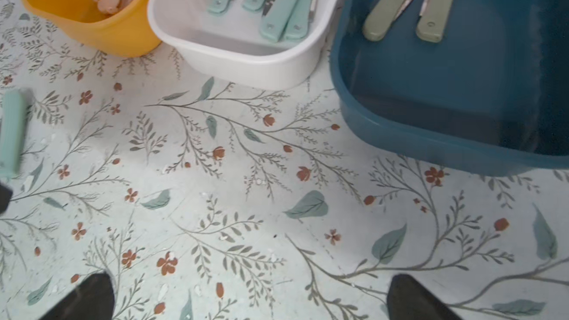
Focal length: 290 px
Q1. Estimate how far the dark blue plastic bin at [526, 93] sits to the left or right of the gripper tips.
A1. 8 inches right or so.

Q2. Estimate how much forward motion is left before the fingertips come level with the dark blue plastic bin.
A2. I'd say 6 inches.

